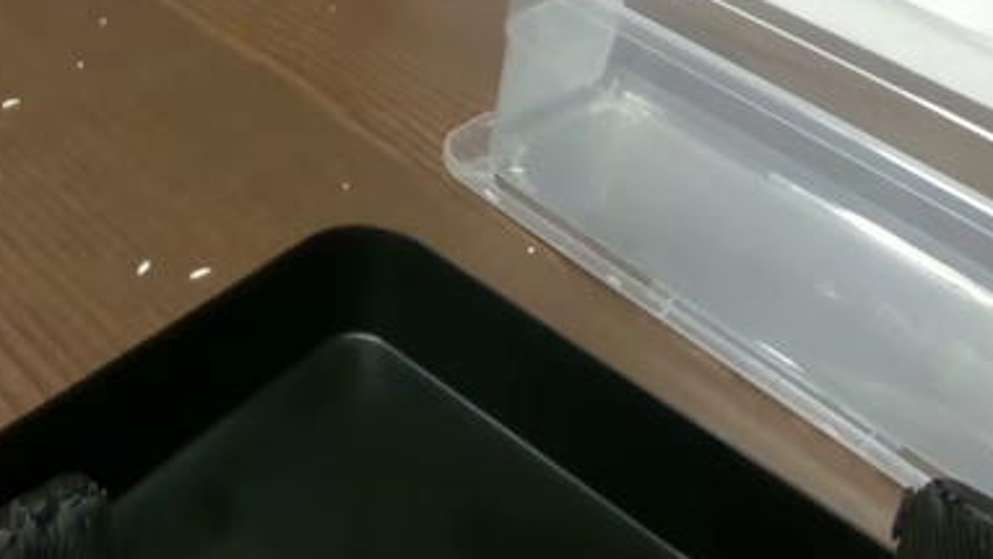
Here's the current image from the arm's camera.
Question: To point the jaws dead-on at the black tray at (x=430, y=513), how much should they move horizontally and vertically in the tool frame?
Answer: Left: 0.8 inches / down: 4.2 inches

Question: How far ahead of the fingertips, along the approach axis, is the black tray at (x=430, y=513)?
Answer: 4.3 inches

